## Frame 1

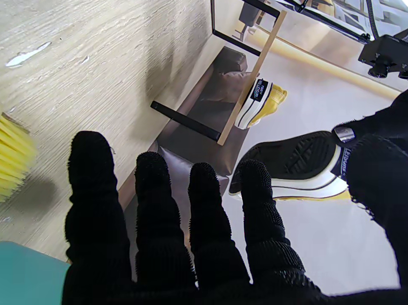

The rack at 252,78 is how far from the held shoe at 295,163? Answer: In the real scene, the held shoe at 295,163 and the rack at 252,78 are separated by 24.8 centimeters, point to point.
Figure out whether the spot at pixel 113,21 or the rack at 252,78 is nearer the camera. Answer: Measured from the camera, the closer of the rack at 252,78 and the spot at pixel 113,21 is the spot at pixel 113,21.
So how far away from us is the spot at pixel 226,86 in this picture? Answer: The spot at pixel 226,86 is at a depth of 74.5 centimeters.
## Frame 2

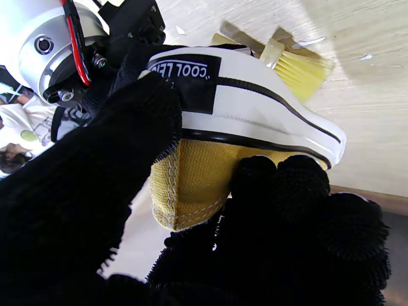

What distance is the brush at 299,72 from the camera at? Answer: The brush at 299,72 has a depth from the camera of 28.2 centimeters.
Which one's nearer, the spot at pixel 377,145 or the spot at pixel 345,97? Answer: When the spot at pixel 377,145 and the spot at pixel 345,97 are compared by distance to the camera, the closer is the spot at pixel 345,97.
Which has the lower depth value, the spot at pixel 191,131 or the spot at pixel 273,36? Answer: Of the spot at pixel 191,131 and the spot at pixel 273,36, the lower depth value goes to the spot at pixel 191,131.
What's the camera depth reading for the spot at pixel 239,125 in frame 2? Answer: The spot at pixel 239,125 in frame 2 sits 10.7 centimeters from the camera.
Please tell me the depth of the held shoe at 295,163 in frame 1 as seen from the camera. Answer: Looking through the camera, the held shoe at 295,163 in frame 1 is about 22.9 centimeters away.
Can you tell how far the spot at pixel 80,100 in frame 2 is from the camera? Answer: The camera is separated from the spot at pixel 80,100 in frame 2 by 18.2 centimeters.
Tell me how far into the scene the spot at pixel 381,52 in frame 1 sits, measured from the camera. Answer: The spot at pixel 381,52 in frame 1 sits 21.7 centimeters from the camera.
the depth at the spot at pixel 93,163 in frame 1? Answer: Along the camera's viewing axis, the spot at pixel 93,163 in frame 1 is 8.4 centimeters out.
